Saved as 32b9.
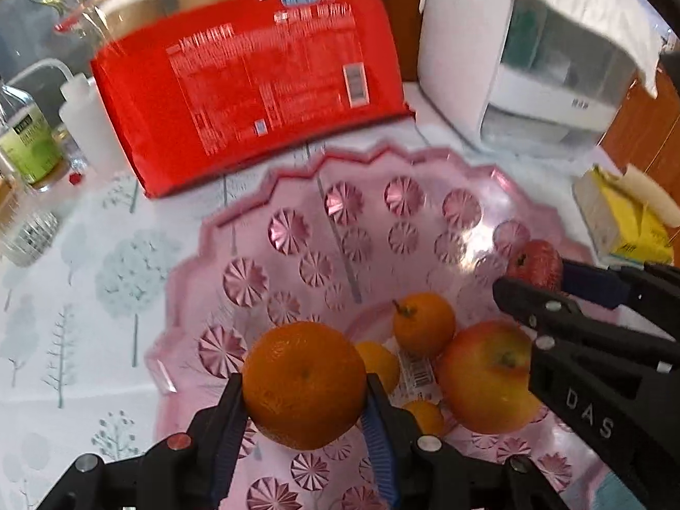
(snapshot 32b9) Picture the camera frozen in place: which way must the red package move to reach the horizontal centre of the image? Right.
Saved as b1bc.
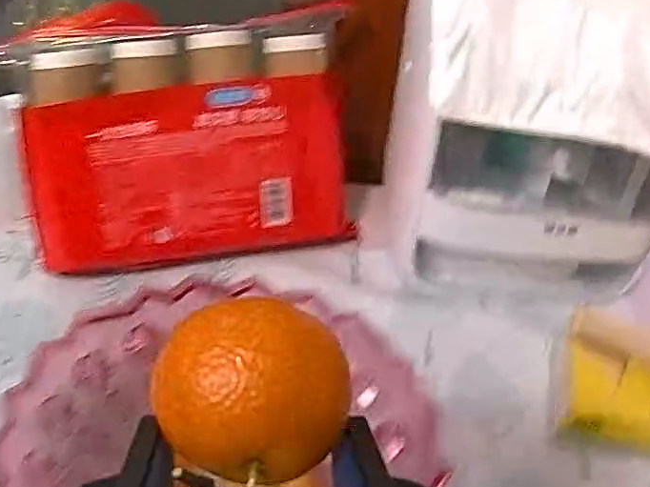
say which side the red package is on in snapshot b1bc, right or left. Left.
